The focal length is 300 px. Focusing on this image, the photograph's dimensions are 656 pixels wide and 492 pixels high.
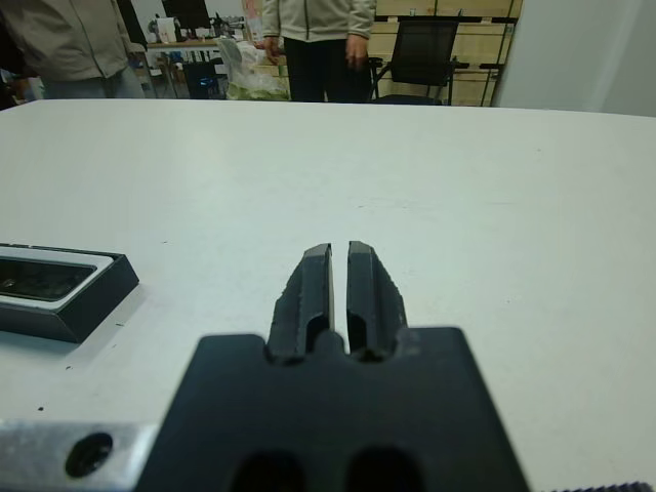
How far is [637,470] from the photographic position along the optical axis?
10.0cm

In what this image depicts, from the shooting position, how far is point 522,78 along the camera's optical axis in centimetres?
186.9

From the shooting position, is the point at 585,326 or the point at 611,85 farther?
the point at 611,85

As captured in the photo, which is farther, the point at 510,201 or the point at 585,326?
the point at 510,201

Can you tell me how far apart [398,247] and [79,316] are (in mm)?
182

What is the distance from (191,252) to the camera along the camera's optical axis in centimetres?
20.8

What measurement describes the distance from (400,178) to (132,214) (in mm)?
242

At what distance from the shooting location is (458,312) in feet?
0.528

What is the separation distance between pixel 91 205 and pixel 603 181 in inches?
18.71

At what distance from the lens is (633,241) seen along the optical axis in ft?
0.683

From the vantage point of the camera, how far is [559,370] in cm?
13.3

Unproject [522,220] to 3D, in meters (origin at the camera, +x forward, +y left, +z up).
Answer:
(0.233, -0.140, 0.033)

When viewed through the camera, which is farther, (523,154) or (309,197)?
(523,154)

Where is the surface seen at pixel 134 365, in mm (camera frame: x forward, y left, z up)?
(138, 93, -47)

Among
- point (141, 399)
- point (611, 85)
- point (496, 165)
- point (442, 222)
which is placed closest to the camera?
point (141, 399)

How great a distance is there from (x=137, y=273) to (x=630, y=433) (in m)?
0.257

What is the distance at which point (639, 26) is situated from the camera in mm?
1491

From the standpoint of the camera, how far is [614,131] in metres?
0.428

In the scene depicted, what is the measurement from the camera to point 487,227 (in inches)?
8.97

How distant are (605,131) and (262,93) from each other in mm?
2040

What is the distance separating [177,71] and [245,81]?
1513 millimetres

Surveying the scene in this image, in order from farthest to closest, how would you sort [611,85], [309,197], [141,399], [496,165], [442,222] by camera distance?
[611,85], [496,165], [309,197], [442,222], [141,399]

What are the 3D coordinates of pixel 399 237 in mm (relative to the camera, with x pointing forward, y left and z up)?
(218, -43, 19)
